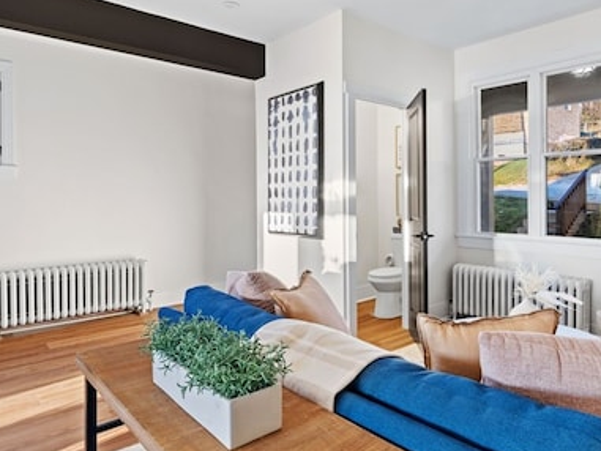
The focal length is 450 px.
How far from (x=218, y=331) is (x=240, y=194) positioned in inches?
169

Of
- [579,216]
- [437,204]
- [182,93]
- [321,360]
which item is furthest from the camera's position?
[182,93]

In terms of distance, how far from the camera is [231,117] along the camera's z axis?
17.4ft

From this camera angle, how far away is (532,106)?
147 inches

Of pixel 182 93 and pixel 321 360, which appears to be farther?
pixel 182 93

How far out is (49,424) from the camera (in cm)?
257

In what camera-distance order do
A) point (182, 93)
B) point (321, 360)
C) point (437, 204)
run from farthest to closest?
point (182, 93)
point (437, 204)
point (321, 360)

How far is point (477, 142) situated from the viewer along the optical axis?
4204 mm

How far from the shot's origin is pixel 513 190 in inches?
155

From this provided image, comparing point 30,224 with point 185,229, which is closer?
point 30,224

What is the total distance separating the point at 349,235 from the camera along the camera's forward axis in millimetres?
3590

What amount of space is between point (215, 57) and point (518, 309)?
3.35 meters

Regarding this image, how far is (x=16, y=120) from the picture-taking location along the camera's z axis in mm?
4196

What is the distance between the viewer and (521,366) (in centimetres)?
94

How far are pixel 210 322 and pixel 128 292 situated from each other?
3645mm

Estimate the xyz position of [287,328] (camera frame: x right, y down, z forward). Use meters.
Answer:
(-0.03, 0.31, 1.39)

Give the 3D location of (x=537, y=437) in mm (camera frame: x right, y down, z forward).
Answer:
(419, 374, 756)

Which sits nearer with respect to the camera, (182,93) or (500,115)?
(500,115)

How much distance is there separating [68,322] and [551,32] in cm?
498

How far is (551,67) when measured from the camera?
3583 mm

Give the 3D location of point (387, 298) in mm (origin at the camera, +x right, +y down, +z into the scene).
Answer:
(892, 737, 4475)

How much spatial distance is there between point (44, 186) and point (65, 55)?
121 centimetres

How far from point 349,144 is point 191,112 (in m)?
2.24
